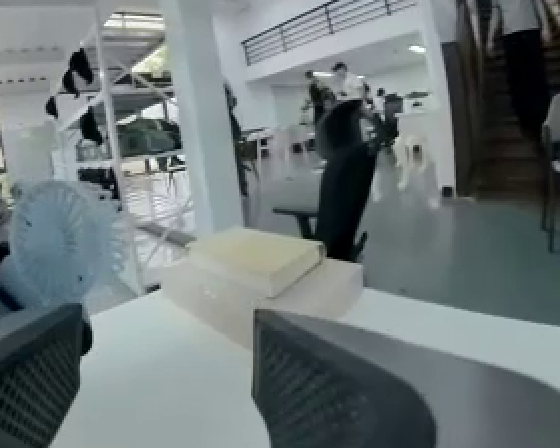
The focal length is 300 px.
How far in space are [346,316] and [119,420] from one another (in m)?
0.36

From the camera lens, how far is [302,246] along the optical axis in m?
0.56

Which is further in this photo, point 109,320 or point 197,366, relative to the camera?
point 109,320

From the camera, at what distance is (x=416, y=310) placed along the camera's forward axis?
1.692 ft

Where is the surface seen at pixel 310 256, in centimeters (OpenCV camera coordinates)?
(5.1, 5.4, 54.0)

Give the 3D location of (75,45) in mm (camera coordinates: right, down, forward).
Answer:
(-2643, -2398, 2928)

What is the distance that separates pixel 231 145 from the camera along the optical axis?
5.834ft

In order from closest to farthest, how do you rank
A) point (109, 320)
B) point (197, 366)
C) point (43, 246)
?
point (43, 246) < point (197, 366) < point (109, 320)

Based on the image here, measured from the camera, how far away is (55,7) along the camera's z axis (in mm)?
1819

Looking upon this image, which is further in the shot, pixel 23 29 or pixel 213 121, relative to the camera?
pixel 23 29

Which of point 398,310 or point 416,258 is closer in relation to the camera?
point 398,310

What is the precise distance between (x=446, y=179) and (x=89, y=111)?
2.89 meters

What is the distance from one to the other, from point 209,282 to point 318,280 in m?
0.18

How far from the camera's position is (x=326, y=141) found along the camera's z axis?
84.6 centimetres

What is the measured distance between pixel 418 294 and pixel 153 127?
1.66m

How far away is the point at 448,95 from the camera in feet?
7.75

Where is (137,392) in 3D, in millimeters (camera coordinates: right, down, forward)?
(-169, 231, 354)

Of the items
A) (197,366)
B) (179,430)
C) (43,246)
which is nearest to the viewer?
(43,246)

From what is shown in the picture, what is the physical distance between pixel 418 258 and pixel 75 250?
1.92 meters

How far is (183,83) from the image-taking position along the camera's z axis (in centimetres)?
153.7

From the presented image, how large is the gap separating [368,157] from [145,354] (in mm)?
777

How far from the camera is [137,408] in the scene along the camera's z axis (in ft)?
1.08

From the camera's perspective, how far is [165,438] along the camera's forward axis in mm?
297
